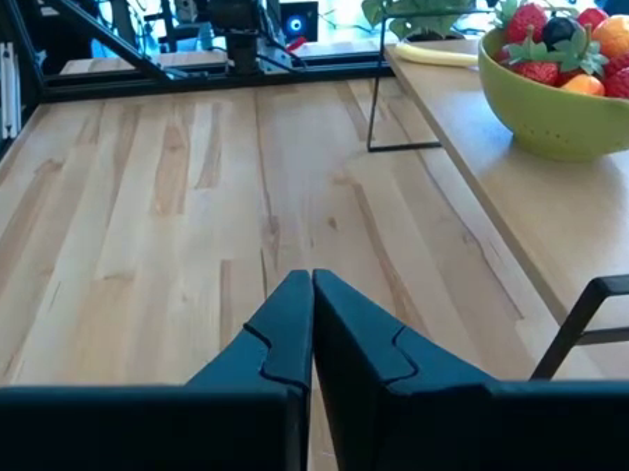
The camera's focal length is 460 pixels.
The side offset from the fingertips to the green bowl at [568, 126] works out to 17.7 cm to the right.
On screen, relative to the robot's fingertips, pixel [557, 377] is lower.
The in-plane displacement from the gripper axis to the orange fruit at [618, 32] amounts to 21.1 cm to the right and 6.6 cm up.
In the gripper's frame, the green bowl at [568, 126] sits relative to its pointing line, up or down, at 0.9 cm up.
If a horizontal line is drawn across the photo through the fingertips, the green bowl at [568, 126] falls above it.
